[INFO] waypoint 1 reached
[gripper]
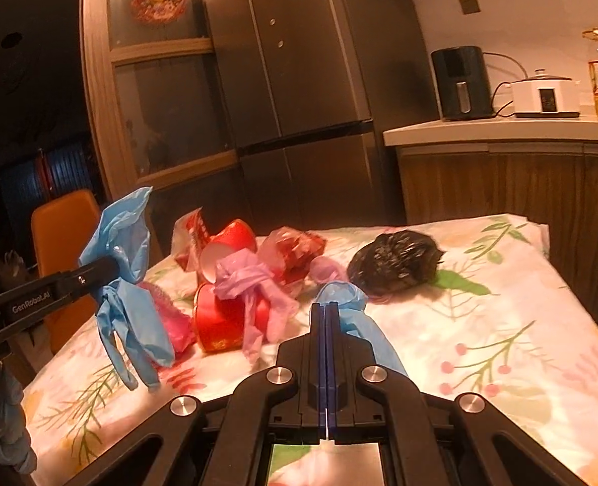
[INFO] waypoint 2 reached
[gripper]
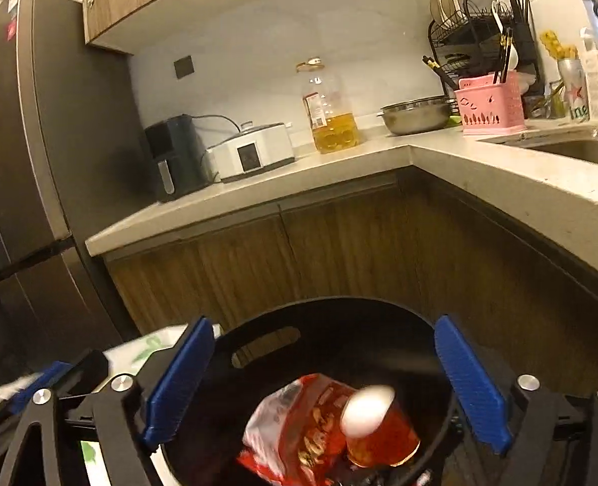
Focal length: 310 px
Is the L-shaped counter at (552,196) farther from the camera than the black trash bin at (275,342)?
no
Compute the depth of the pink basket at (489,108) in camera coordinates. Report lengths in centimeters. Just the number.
51.8
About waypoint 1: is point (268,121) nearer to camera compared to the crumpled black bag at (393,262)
no
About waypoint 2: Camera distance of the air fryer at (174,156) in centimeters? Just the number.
103.4
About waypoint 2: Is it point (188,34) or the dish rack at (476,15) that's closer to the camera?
dish rack at (476,15)
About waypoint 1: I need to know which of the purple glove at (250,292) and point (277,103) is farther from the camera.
point (277,103)
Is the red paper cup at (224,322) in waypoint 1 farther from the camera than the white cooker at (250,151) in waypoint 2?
no
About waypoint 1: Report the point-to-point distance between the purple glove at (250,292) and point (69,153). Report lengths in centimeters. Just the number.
466.7
